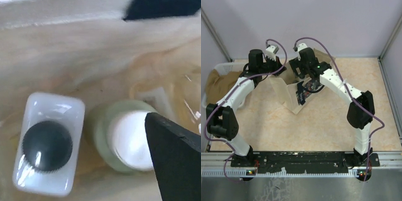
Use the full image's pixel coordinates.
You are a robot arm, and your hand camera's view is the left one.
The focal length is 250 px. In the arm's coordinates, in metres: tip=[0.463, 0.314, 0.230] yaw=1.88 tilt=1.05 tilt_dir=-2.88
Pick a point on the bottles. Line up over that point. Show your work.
Bottles: pixel (48, 144)
Spot straight below the gripper: (69, 117)
Offset right in the picture ~ -0.014 m
Offset up in the picture ~ -0.018 m
Picture right, in the arm's axes = (cos(yaw), sin(yaw)) = (cos(1.88), sin(1.88)) = (-0.304, 0.953)
Picture up, in the arm's axes = (-sin(yaw), cos(yaw)) = (-0.953, -0.304)
Move = offset right * picture right + offset up * picture up = -0.014 * (-0.304, 0.953) + (-0.018) * (-0.953, -0.304) = (0.021, -0.008) m
New position = tip + move = (0.463, 0.314) + (0.021, -0.008) = (0.484, 0.306) m
Distance to move = sqrt(0.021**2 + (-0.008)**2) = 0.022 m
Lined up before moving (within 0.02 m)? 0.022 >= 0.02, so no
